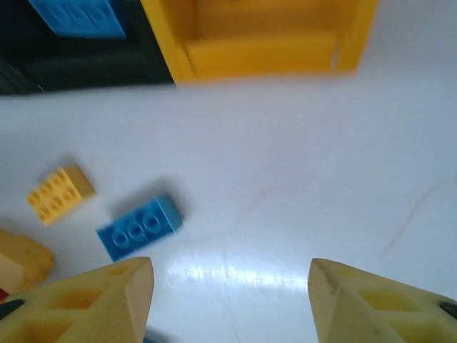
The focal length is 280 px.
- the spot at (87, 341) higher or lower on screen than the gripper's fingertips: lower
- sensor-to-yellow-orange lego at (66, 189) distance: 235 mm
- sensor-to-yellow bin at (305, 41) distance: 163 mm
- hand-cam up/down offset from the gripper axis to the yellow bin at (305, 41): up by 67 mm
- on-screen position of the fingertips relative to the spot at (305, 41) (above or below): below
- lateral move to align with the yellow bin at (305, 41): right by 43 mm
